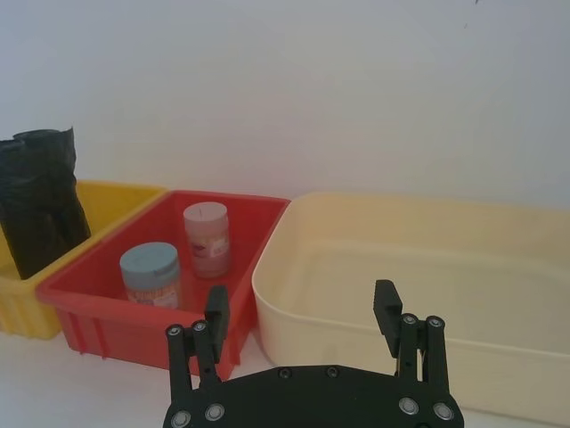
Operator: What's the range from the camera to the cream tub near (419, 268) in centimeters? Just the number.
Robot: 44.1
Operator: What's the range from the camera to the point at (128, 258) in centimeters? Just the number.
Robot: 31.2
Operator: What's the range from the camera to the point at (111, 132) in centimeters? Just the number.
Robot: 56.5
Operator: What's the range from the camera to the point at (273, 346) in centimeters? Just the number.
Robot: 28.4
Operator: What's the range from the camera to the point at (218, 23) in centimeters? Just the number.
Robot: 46.2
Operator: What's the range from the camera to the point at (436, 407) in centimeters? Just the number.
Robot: 9.9
